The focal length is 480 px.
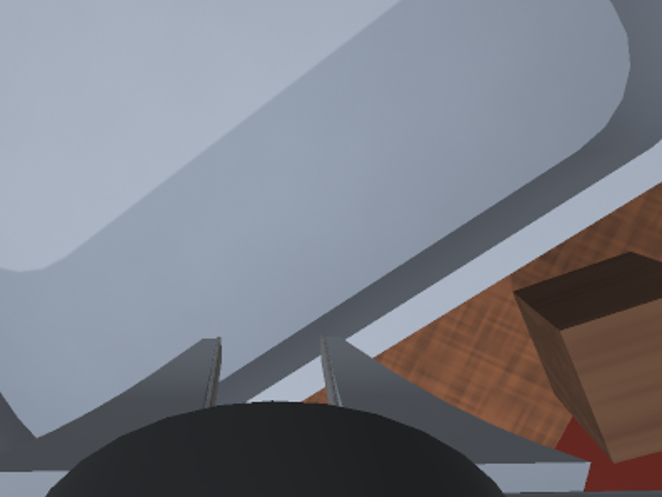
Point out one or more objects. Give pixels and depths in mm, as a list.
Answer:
- cube (642, 354): 126 mm
- tray (200, 82): 147 mm

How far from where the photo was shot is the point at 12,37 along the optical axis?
0.479ft

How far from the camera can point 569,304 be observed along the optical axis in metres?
0.137

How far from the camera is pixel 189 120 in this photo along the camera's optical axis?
15.0 cm

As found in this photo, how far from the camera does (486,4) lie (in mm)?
141

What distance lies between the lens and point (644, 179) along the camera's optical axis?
11.5 centimetres

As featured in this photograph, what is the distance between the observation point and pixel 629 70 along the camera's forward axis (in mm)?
143

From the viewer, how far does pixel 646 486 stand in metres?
0.172

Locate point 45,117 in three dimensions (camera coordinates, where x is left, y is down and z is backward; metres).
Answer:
(0.099, -0.045, -0.151)

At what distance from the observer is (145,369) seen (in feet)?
0.545

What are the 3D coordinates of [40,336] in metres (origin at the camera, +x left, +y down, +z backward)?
(0.106, 0.031, -0.165)
